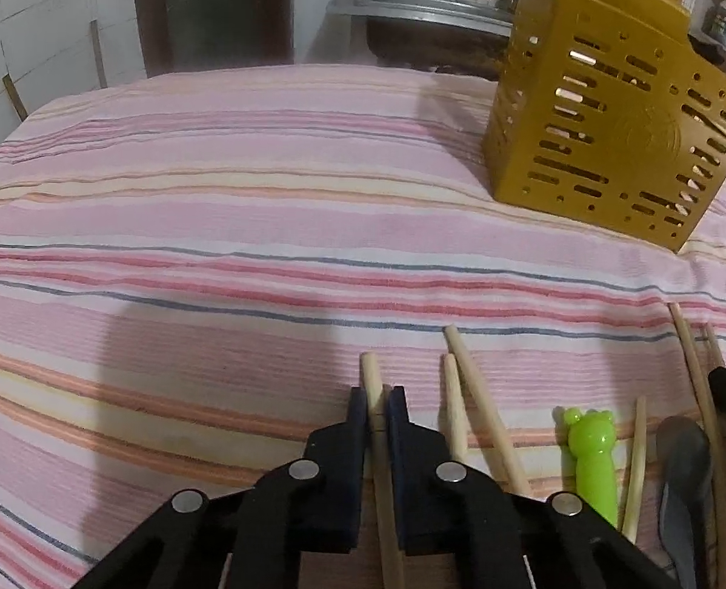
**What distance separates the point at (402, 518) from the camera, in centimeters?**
Depth: 6.7 cm.

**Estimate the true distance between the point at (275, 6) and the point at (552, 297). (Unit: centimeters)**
About 148.6 cm, straight-line.

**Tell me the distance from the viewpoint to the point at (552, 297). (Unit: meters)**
Around 0.154 m.

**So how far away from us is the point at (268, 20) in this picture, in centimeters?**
111.9 cm or so.

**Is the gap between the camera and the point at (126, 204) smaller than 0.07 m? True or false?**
false

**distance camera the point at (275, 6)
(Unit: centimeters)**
Its depth is about 107.5 cm.

